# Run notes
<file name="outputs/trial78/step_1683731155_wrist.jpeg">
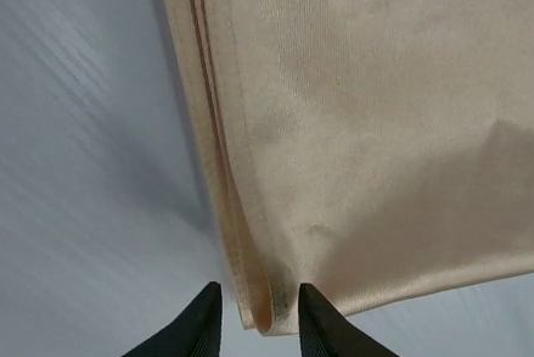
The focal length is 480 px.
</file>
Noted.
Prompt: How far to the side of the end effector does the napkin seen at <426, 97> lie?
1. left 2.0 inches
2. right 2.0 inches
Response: 2

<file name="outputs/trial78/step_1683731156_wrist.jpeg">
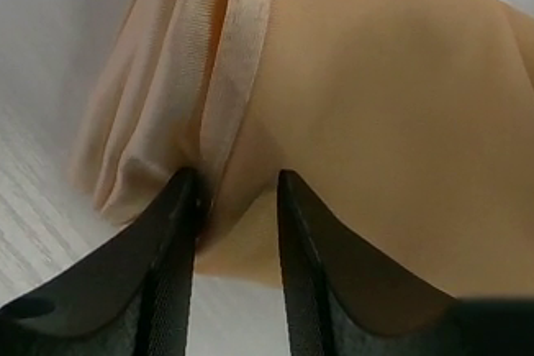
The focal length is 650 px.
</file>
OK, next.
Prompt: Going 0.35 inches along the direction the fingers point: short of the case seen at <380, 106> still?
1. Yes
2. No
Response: 1

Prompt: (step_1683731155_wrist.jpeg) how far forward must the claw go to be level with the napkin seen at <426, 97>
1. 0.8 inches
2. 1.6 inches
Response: 2

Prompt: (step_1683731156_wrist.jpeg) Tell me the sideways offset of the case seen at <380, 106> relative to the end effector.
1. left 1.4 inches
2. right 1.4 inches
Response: 2

